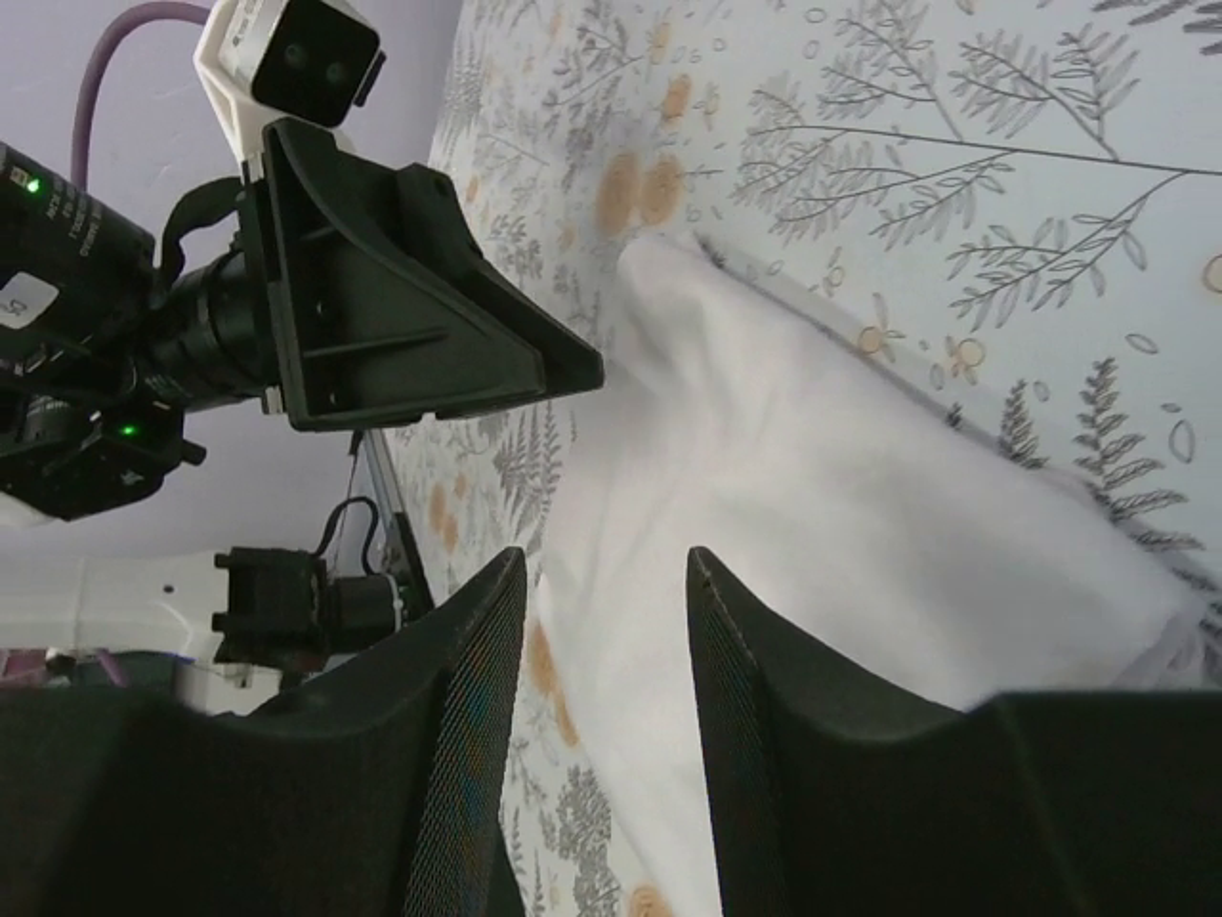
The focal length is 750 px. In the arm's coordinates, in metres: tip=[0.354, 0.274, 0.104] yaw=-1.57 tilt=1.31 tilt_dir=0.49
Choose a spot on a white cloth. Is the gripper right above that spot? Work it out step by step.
White cloth: at (944, 564)
Spot straight below the gripper: (900, 567)
Error right in the picture ≈ 0.010 m
Error up in the picture ≈ 0.001 m
Picture right, in the arm's axes = (cos(yaw), sin(yaw)) = (cos(-1.57), sin(-1.57)) = (0.001, -1.000)
Picture up, in the arm's axes = (-sin(yaw), cos(yaw)) = (1.000, 0.001)
Move = error right * picture right + error up * picture up = 0.010 * (0.001, -1.000) + 0.001 * (1.000, 0.001) = (0.001, -0.010) m
Goal = tip + move = (0.354, 0.274) + (0.001, -0.010) = (0.355, 0.264) m
Length of the move = sqrt(0.001^2 + (-0.010)^2) = 0.010 m
Lined up (within 0.02 m)? 0.010 < 0.02, so yes
